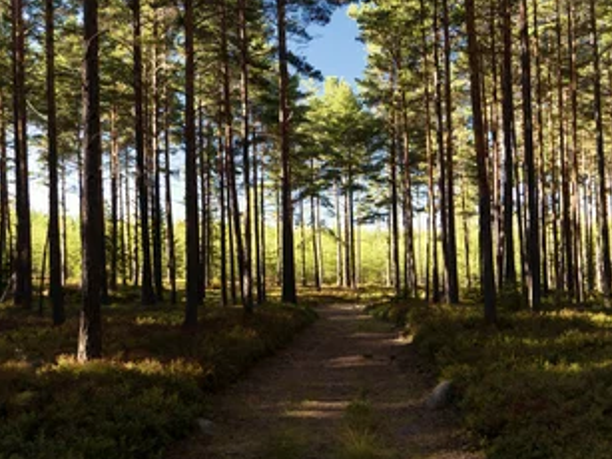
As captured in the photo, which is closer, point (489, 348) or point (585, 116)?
point (489, 348)

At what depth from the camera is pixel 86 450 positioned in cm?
664

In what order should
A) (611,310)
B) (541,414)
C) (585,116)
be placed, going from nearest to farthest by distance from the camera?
1. (541,414)
2. (611,310)
3. (585,116)

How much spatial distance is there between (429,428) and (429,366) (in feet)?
12.3

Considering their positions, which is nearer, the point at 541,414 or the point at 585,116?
the point at 541,414

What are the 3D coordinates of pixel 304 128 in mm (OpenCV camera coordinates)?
(-137, -6959, 40196)

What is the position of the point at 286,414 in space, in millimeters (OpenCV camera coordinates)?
(-334, 3091, 9750)

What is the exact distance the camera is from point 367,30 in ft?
86.4

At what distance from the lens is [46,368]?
9.92 meters

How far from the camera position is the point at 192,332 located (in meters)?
14.0

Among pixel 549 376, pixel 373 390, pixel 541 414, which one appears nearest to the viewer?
pixel 541 414

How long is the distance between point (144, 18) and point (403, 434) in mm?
18716

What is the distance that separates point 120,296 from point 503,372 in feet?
74.9

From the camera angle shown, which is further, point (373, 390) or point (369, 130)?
point (369, 130)

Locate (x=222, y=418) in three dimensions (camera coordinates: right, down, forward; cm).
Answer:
(-135, 305, 941)

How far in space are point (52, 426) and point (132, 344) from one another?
199 inches

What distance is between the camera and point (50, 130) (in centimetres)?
1635

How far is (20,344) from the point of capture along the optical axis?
1285 centimetres

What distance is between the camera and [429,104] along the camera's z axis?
1110 inches

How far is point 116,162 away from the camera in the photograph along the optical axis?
36.5m

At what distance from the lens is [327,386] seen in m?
11.7

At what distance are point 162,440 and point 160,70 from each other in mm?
19851

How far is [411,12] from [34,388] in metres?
19.9
